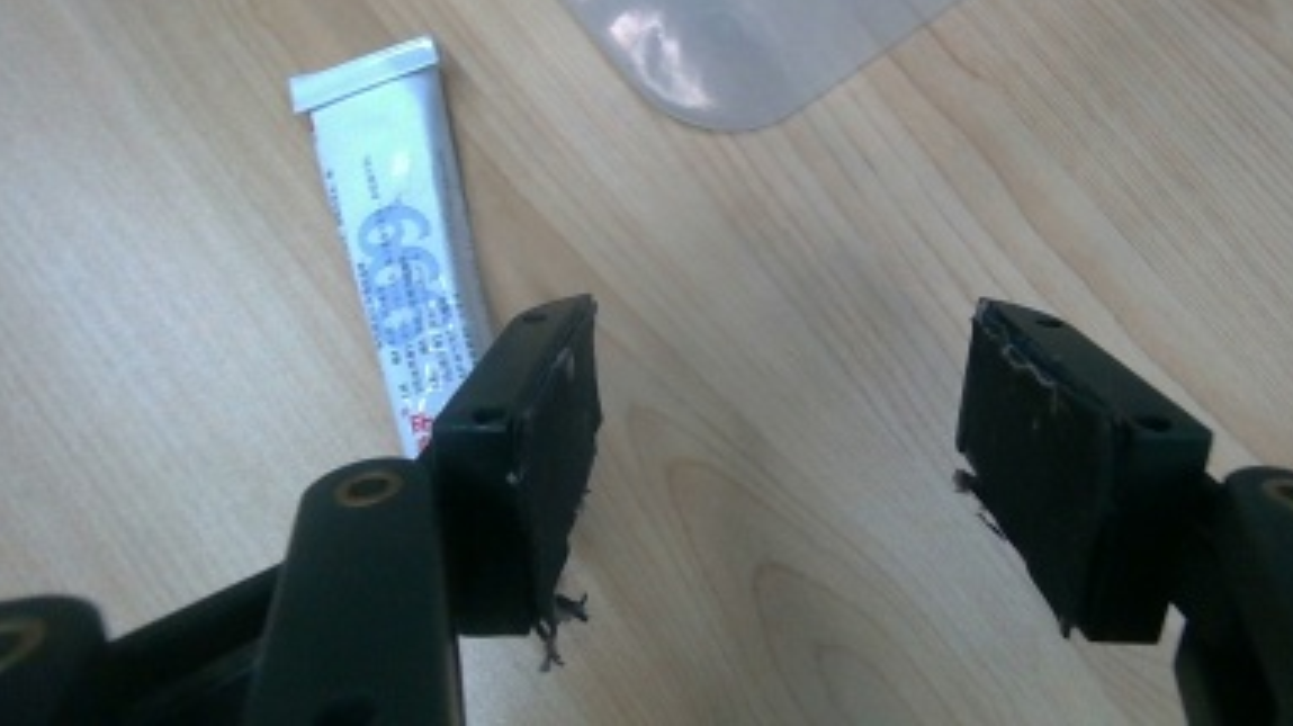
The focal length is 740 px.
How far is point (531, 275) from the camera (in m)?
0.168
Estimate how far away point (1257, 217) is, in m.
0.203
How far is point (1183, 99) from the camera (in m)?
0.209
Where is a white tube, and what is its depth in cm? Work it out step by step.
Position in the image: (373, 99)
Edge pixels: (352, 266), (468, 230)
Apparent span = sqrt((468 - 352)**2 + (266 - 230)**2) = 121 px
Real span ~ 2.5 cm
Distance = focal length * real span / apparent span = 740 * 2.5 / 121 = 15.3 cm
